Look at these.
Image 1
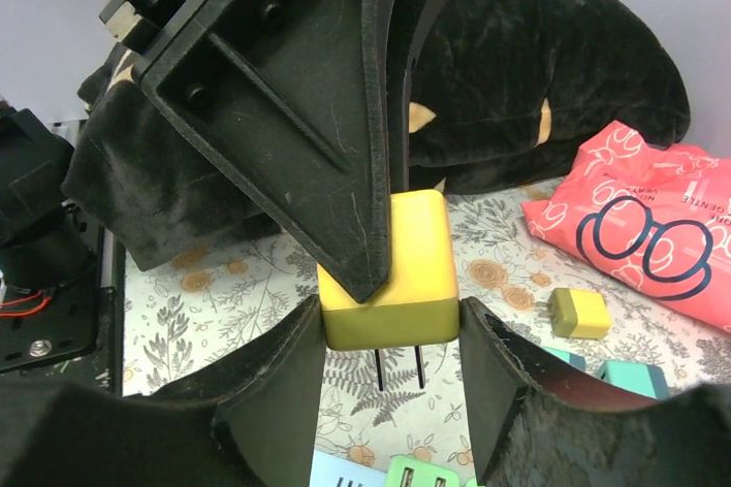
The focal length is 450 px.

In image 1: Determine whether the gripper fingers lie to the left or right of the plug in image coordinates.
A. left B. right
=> A.
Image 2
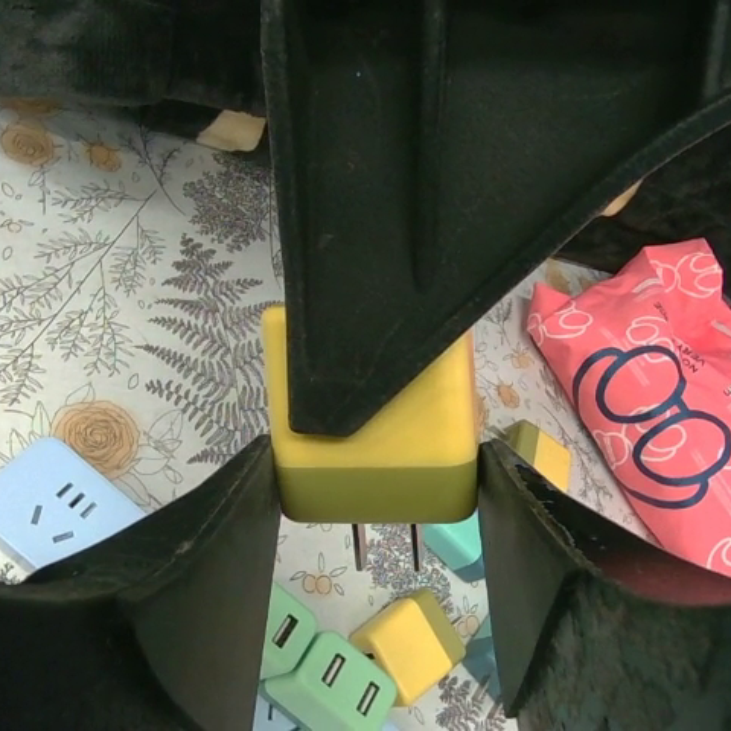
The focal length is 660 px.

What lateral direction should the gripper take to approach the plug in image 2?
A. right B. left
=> B.
